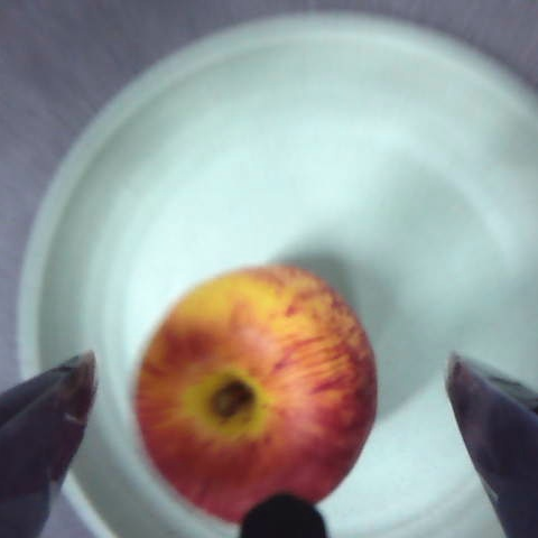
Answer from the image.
**Question:** Give the horizontal offset in the image from the fingertips to the dark red apple. Tell me briefly.
**Answer:** 0.4 cm to the left, approximately.

**Question:** Give the horizontal offset in the image from the fingertips to the pale green plate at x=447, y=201. Tell me briefly.
**Answer:** 6.0 cm to the right, approximately.

**Question:** How far must you still advance to be level with the pale green plate? Tell me briefly.
**Answer:** Something like 5.8 cm.

**Question:** Looking at the wrist camera feed, what's the up/down separation between the pale green plate and the gripper's pointing line? Tell me briefly.
**Answer:** You need 3.0 cm up.

